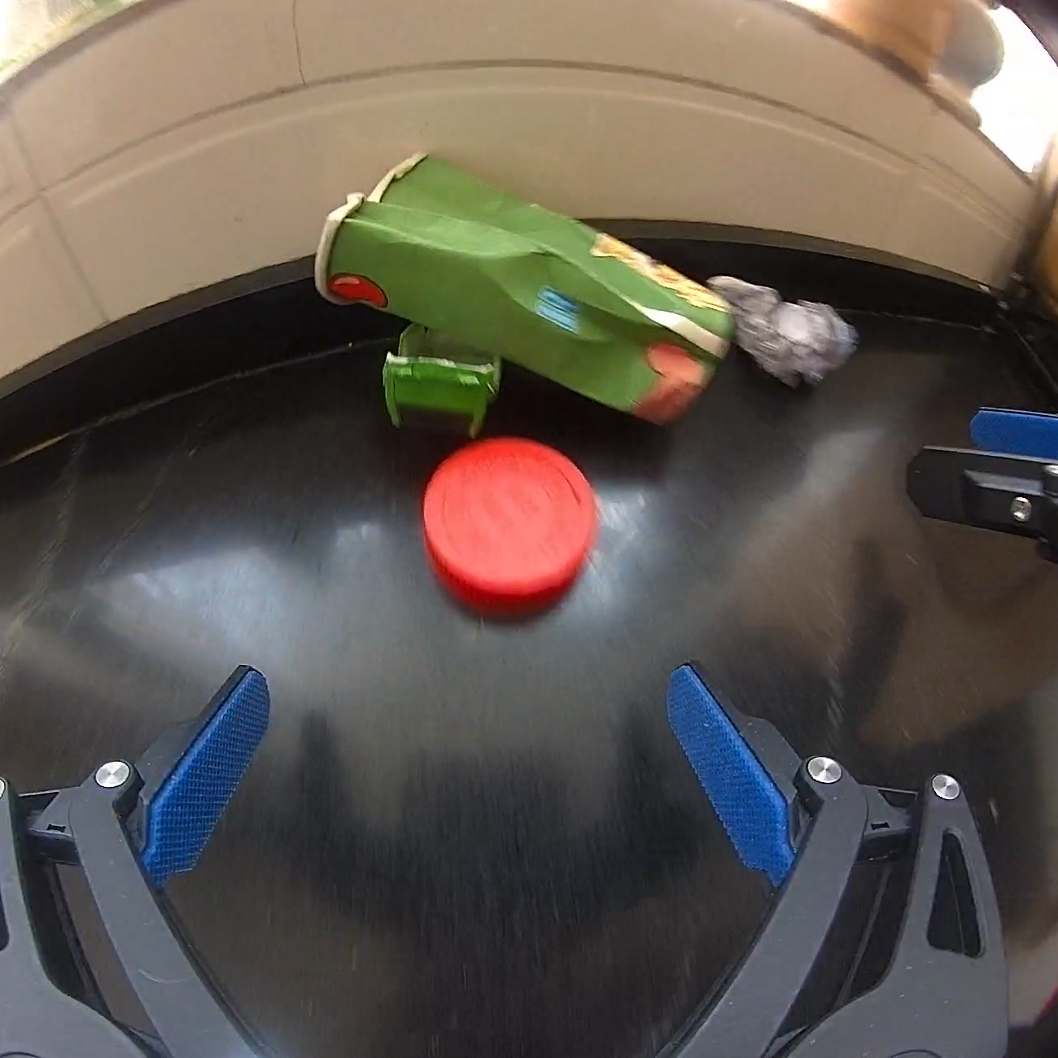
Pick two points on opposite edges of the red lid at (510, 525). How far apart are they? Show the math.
Actual size ≈ 4.9 cm
Endpoints: (424, 534), (598, 516)
Size in the image = √((598 - 424)² + (534 - 516)²) = 175 px
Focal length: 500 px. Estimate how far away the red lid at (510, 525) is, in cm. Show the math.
Depth = focal length × actual size / size in the image = 500 × 4.9 / 175 = 14.0 cm
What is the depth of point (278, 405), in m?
0.188
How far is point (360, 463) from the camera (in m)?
0.172
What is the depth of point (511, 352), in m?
0.147
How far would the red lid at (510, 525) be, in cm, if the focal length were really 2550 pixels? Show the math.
Depth = focal length × actual size / size in the image = 2550 × 4.9 / 175 = 71.4 cm
